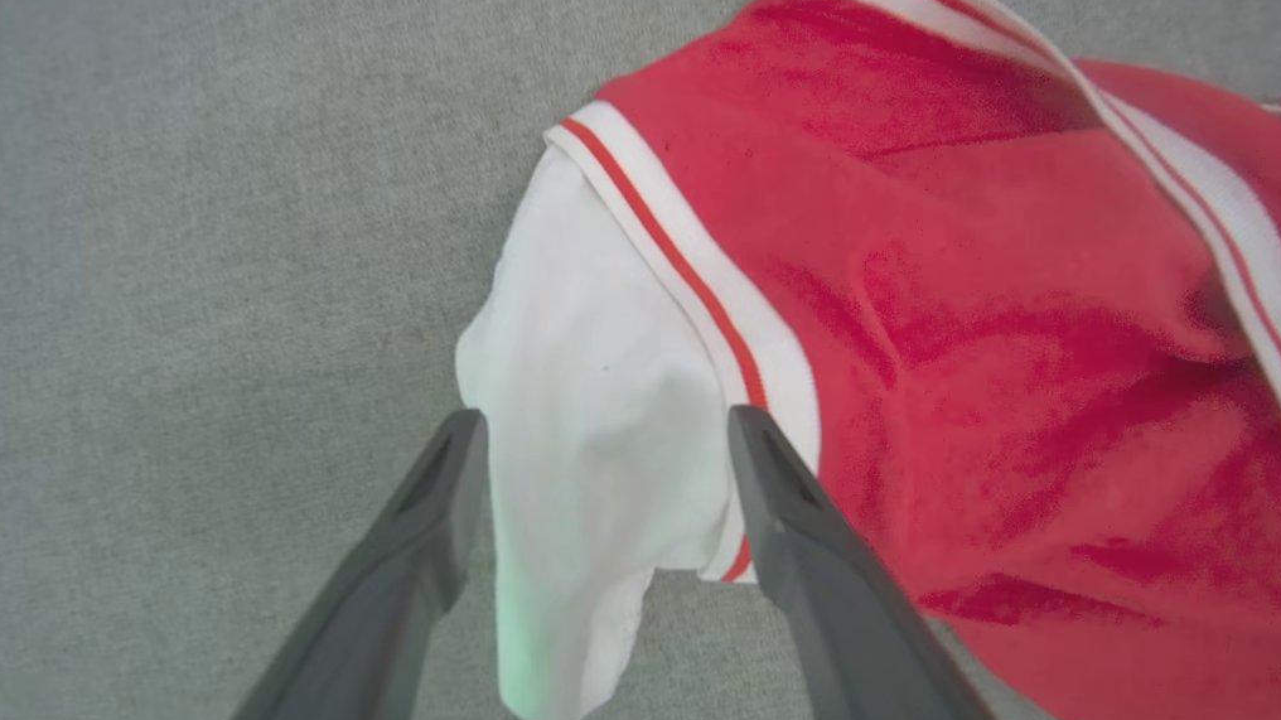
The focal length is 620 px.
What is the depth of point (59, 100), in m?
0.20
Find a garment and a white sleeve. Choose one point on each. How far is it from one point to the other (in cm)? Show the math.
Garment: at (1043, 269), depth ≈ 13.3 cm
White sleeve: at (584, 361), depth ≈ 13.5 cm
Offset in the image plane ≈ 10.2 cm
Depth offset = 13.5 - 13.3 = 0.2 cm
Straight-line distance = √(offset in the image plane² + depth offset²) = √(10.2² + 0.2²) = 10.2 cm
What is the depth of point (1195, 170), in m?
0.13
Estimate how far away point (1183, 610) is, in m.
0.14
